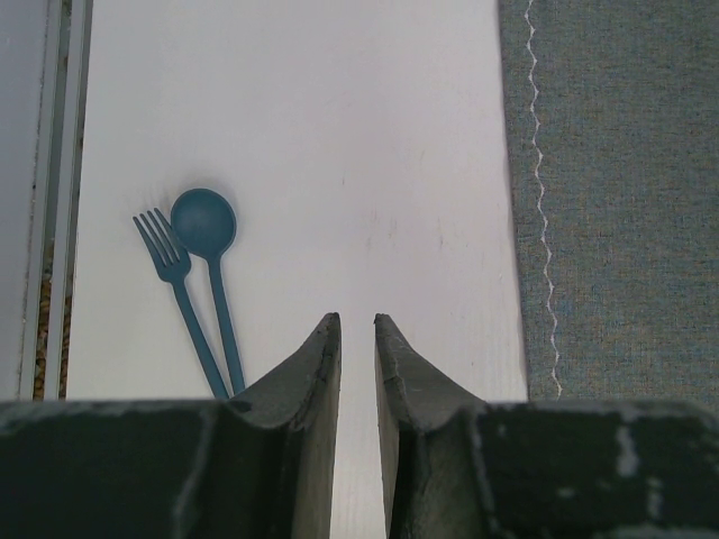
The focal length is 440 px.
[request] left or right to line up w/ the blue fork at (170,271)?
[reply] left
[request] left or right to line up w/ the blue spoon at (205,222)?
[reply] left
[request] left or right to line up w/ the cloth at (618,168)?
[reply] right
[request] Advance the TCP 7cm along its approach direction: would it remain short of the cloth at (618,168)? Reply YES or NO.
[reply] YES
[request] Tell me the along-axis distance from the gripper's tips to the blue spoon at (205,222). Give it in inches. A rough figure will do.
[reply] 5
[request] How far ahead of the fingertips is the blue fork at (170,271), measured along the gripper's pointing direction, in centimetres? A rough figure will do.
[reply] 11
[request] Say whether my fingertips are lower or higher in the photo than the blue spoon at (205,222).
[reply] lower
